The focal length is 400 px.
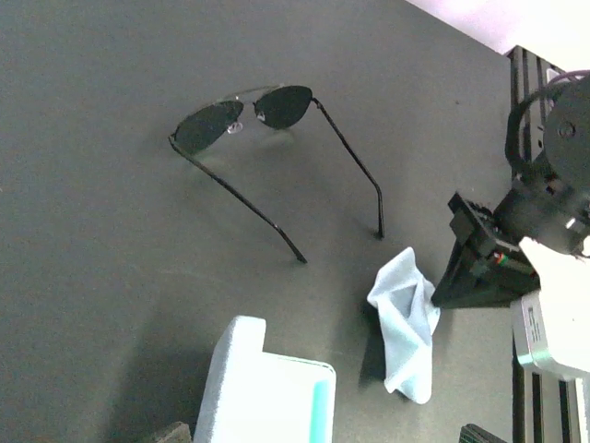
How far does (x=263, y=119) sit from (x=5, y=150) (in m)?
0.197

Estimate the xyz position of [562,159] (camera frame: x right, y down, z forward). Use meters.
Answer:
(0.124, -0.029, 0.176)

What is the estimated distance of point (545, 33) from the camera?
2.102 ft

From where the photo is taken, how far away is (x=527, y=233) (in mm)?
236

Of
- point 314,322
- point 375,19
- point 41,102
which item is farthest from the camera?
point 375,19

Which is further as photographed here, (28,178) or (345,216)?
(345,216)

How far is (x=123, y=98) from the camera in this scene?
36.3cm

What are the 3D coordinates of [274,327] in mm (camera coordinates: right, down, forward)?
(-15, 78, 297)

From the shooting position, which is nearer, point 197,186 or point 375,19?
point 197,186

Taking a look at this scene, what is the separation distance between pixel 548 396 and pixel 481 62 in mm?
477

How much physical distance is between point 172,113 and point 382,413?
1.003 ft

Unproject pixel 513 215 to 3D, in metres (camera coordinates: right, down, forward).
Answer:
(0.139, -0.004, 0.245)

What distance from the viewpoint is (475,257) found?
24.1 centimetres

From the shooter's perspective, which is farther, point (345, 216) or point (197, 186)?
point (345, 216)

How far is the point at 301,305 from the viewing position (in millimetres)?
311

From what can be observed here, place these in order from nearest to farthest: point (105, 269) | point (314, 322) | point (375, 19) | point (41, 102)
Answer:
point (105, 269) < point (314, 322) < point (41, 102) < point (375, 19)

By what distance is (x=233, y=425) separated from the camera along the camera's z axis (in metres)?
0.183

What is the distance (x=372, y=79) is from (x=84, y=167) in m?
0.332

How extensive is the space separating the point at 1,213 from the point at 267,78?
0.877 ft

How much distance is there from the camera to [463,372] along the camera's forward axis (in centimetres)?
32.1

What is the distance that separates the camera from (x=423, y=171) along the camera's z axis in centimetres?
43.0

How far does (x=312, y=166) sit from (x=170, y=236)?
15.0cm

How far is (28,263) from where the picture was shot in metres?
0.273
